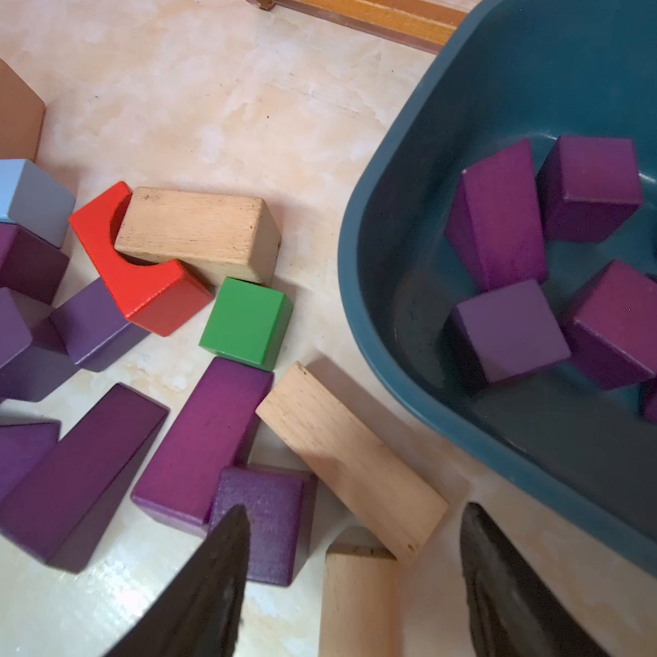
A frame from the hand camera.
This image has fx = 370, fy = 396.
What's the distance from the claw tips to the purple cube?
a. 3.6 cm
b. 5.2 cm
a
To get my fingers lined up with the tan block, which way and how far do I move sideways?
0.2 cm to the right
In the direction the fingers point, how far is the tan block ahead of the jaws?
0.7 cm
